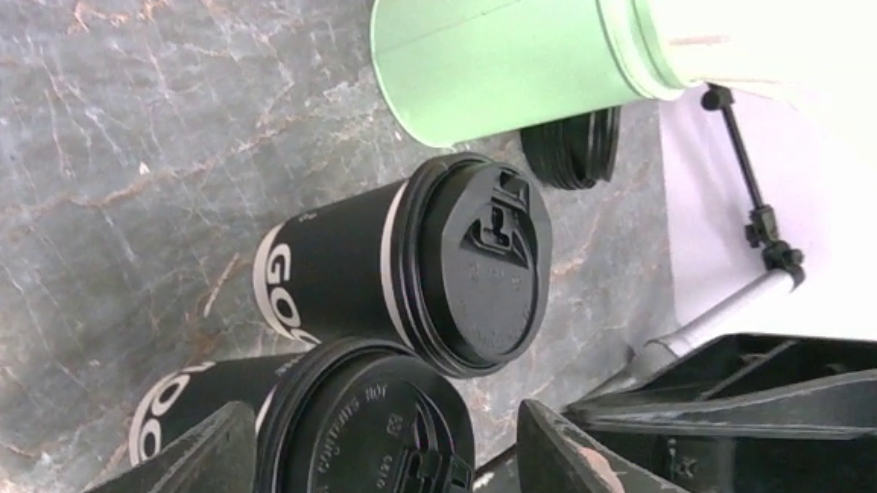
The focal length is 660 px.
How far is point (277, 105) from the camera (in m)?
0.33
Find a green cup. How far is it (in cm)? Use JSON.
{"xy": [512, 47], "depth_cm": 32.4}
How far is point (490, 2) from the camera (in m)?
0.32
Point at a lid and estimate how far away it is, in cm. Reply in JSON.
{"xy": [487, 227], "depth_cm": 25.4}
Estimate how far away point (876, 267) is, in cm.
67.0
